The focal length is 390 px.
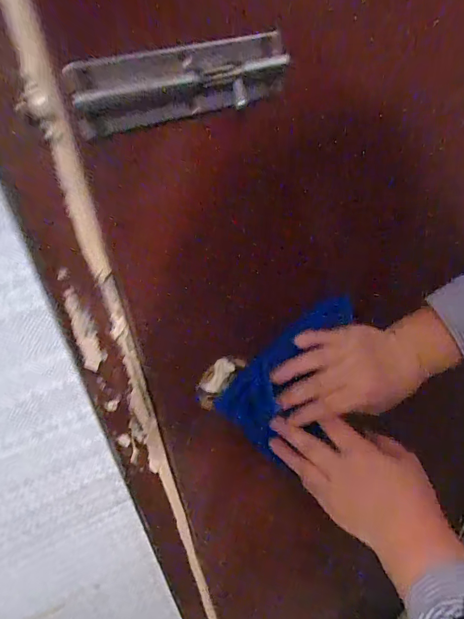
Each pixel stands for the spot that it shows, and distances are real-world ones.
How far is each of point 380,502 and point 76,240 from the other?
31.3 centimetres

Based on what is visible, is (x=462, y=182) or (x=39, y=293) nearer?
(x=39, y=293)

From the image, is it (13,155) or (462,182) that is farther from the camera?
(462,182)

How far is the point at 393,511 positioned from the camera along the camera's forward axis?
32.4cm

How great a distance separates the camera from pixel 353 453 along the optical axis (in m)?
0.340

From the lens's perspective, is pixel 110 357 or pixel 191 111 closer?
pixel 191 111

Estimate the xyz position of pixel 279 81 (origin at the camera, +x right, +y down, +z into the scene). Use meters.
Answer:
(0.029, -0.139, 0.238)

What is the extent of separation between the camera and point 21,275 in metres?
0.221

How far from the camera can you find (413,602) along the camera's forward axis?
0.262 metres

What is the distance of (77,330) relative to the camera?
27.4 centimetres

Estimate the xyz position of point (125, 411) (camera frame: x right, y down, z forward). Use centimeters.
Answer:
(-8.7, 8.4, 32.1)

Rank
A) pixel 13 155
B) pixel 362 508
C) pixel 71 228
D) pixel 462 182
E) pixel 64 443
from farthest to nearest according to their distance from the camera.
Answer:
pixel 462 182, pixel 362 508, pixel 64 443, pixel 71 228, pixel 13 155

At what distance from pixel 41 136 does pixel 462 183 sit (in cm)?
52.9

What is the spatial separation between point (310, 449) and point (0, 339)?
0.263 m

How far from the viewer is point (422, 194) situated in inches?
21.78

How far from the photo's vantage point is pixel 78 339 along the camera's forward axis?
0.277 m

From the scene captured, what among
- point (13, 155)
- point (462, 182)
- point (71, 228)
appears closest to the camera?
point (13, 155)

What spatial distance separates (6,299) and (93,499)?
0.194 metres

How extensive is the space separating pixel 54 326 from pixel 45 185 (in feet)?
0.278

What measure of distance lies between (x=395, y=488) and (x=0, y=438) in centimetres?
30.5

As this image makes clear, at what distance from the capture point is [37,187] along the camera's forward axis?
226 millimetres

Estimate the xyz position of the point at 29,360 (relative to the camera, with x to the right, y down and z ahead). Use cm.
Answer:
(-12.7, 3.2, 24.6)

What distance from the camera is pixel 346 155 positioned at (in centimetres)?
47.9
